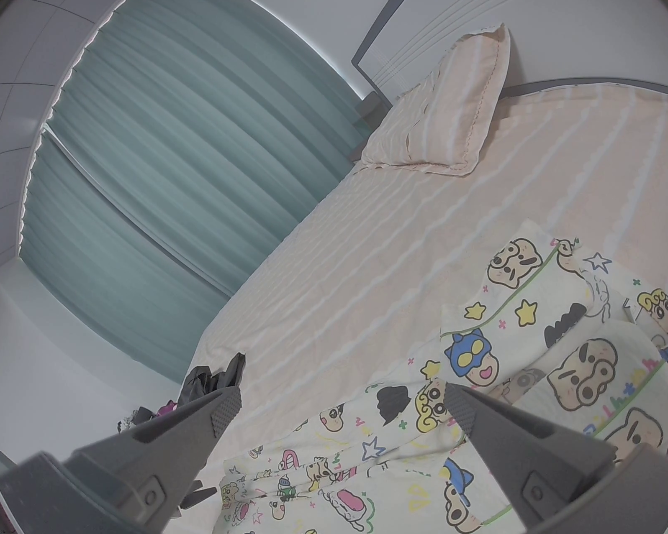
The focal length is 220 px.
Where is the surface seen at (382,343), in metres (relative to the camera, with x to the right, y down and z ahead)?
(0.062, 0.097, 0.262)

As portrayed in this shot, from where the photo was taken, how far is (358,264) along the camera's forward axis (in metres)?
0.435

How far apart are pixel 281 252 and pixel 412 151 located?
0.782 meters

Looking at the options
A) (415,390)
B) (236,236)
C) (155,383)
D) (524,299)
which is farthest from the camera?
(155,383)

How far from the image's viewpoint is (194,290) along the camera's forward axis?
63.76 inches

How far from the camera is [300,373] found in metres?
0.341

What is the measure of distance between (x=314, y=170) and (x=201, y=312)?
1504mm

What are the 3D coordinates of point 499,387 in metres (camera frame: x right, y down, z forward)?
(0.135, 0.096, 0.133)

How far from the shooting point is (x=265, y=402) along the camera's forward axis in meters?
0.350

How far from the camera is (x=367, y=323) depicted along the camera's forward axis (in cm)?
30.8

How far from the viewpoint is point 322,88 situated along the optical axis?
122.7 centimetres

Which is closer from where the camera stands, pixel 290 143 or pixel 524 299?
pixel 524 299

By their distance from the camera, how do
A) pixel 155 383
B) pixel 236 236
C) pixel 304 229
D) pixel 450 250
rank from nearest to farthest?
pixel 450 250, pixel 304 229, pixel 236 236, pixel 155 383

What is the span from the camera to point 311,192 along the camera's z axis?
149.4cm

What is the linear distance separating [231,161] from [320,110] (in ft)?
2.252

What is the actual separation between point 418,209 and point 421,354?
29.6 centimetres

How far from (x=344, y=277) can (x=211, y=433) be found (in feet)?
1.296

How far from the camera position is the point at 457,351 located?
16.4cm

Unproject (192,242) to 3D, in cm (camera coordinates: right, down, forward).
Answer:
(-107.0, -20.0, 147.4)

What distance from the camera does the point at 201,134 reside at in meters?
1.195

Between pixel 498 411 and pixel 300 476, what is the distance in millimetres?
258

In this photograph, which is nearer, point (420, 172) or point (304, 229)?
point (420, 172)

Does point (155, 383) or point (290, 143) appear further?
point (155, 383)
